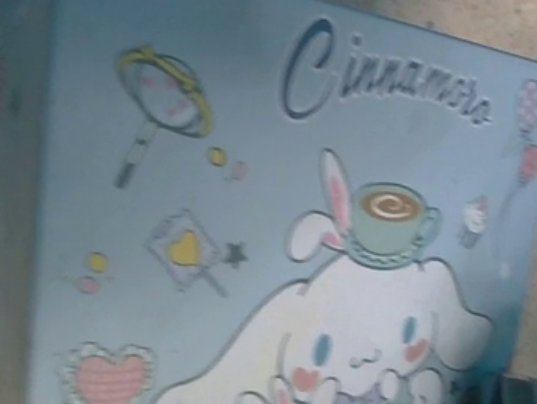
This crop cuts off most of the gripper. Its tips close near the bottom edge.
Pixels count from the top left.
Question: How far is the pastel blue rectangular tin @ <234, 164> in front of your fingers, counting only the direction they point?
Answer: 4.4 cm from the fingertips.

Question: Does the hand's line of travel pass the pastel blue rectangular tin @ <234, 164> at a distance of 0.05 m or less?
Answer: Yes

